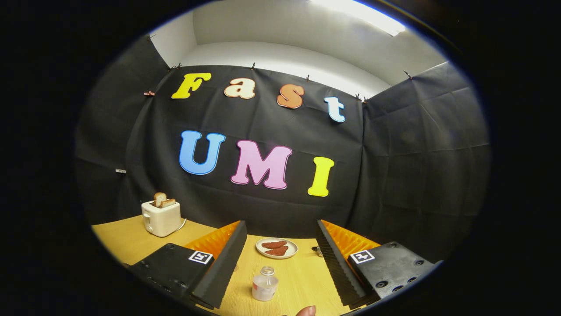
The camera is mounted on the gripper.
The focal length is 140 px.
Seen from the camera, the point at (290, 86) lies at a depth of 100 centimetres.
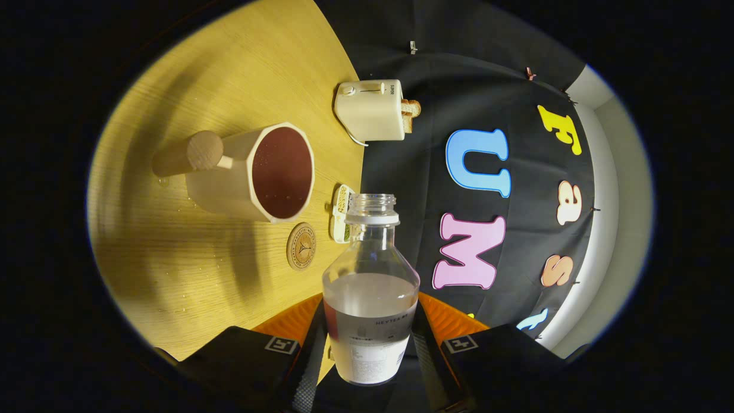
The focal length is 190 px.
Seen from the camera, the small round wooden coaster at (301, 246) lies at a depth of 29 centimetres.
